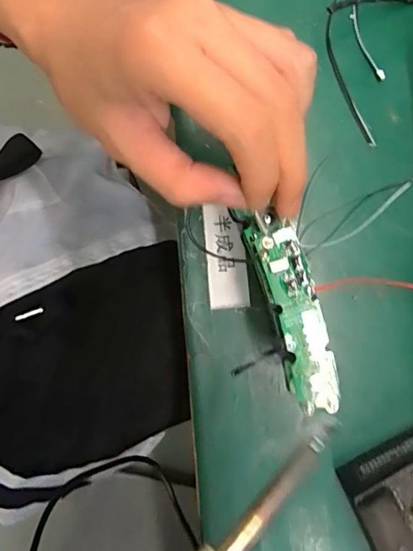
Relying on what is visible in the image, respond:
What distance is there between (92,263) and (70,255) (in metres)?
0.022

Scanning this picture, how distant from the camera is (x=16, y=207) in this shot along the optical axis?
1.444ft

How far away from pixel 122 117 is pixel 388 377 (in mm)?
239

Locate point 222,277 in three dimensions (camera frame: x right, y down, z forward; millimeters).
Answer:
(11, -6, 302)

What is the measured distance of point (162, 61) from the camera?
139 mm

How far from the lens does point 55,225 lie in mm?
453

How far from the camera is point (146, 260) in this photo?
48.3 cm

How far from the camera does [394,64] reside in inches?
11.47

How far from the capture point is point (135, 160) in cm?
18.2

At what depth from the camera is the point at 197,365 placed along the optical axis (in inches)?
12.04

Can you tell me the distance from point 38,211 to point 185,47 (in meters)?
0.338

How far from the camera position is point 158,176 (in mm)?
182

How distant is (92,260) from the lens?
17.65 inches

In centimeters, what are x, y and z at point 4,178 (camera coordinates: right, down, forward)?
(-21.1, -11.1, 46.5)

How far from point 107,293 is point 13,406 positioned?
0.366 feet

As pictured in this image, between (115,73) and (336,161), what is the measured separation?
19.3 centimetres

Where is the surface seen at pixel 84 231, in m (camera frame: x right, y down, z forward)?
(-0.123, -0.055, 0.464)

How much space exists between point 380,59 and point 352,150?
0.244 ft
